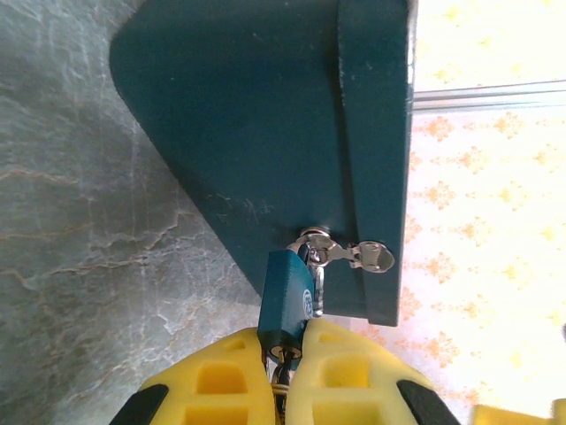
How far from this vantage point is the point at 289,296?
3.48 inches

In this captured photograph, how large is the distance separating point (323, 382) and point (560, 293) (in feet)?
2.267

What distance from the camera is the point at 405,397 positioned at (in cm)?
5.5

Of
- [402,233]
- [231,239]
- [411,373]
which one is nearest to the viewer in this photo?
[411,373]

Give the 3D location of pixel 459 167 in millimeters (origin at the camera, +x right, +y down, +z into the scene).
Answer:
(355, -89, 679)

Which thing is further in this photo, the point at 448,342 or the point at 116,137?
the point at 448,342

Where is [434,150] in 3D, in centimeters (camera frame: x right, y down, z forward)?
(31.7, -12.8, 70.3)

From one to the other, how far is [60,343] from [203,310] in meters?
0.064

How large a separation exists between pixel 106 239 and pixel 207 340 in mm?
70

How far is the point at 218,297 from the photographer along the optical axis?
0.495 ft

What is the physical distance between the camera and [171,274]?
4.63 inches

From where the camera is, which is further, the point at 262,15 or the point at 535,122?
the point at 535,122

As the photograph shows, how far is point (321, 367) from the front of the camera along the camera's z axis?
6.6 cm

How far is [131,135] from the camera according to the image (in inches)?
3.87

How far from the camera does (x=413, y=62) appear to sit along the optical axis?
0.067 m

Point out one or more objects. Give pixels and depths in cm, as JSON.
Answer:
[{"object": "key", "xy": [281, 357], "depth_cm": 8.6}, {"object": "padlock", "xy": [287, 293], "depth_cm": 8.8}]

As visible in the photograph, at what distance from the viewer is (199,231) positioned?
13.4cm

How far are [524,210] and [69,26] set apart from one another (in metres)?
0.734
